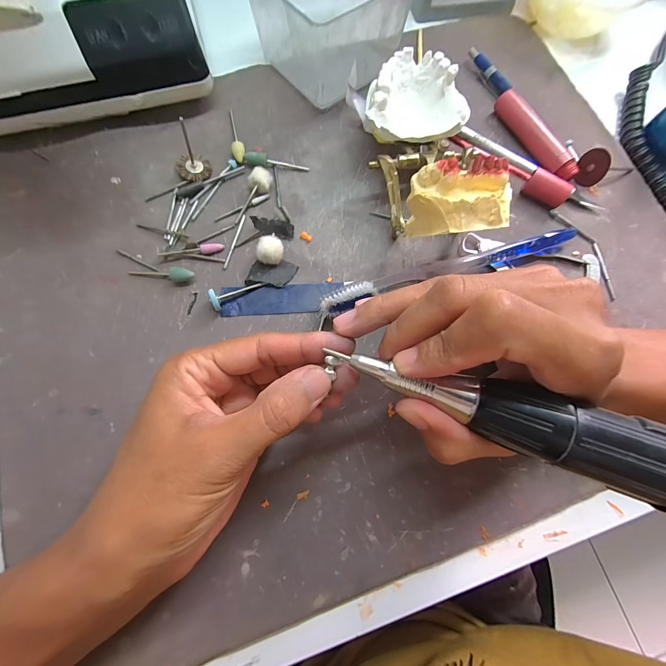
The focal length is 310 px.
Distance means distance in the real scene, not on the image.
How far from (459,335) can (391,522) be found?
134 millimetres

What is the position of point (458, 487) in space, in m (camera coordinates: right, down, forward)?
(0.076, 0.093, 0.187)

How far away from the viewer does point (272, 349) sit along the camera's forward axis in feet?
0.481

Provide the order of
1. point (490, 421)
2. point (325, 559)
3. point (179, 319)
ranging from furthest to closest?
point (179, 319) > point (325, 559) > point (490, 421)

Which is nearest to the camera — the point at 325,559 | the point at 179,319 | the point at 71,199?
the point at 325,559

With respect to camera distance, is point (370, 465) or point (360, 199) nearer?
point (370, 465)

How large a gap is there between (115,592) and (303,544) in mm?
93

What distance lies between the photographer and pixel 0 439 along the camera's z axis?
18.4 cm

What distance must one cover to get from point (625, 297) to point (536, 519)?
0.166 metres

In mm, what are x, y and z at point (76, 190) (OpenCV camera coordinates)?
(-190, -106, 231)

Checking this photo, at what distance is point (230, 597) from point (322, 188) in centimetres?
26.9

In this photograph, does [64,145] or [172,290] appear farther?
[64,145]

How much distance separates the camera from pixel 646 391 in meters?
0.161

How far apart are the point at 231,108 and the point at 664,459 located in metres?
0.326

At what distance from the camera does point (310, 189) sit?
0.786 ft

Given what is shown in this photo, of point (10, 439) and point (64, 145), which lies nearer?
point (10, 439)

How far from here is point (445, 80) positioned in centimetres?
21.3

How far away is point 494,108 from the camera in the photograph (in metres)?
0.259

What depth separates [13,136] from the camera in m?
0.241

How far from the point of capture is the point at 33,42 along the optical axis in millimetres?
194

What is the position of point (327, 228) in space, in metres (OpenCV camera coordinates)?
(-0.004, -0.077, 0.231)

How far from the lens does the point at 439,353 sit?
113 millimetres

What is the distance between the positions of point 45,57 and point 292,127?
0.161m
